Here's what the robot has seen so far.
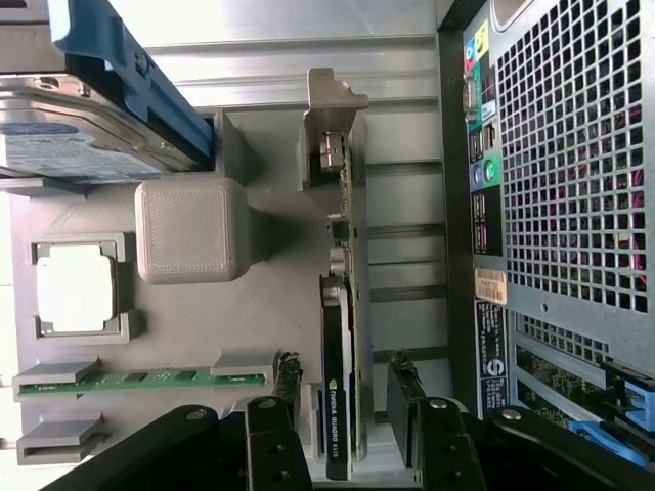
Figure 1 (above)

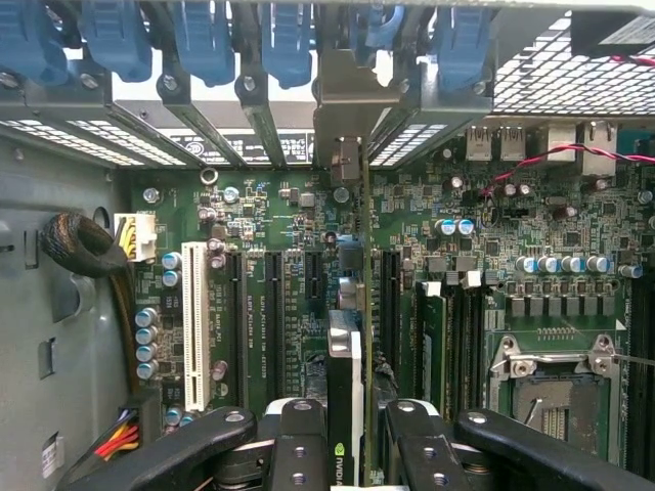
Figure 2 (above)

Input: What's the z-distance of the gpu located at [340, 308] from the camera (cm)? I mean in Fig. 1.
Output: 17.6
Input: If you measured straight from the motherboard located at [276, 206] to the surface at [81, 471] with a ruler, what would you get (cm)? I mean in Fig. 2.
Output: 14.4
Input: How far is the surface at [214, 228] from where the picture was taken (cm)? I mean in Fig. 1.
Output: 10.9
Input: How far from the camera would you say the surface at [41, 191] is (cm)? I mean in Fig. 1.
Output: 22.4
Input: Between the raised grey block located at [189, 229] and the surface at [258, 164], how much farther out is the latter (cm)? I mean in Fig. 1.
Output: 14.0
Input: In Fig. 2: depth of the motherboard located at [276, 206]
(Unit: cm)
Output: 21.4
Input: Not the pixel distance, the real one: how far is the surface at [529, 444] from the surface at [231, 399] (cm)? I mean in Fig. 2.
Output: 16.6
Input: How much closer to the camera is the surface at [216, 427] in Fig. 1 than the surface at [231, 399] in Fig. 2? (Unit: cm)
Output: 12.2
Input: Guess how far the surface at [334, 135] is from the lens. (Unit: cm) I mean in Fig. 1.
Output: 16.6
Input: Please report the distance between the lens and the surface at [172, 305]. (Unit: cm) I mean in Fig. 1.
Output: 24.7
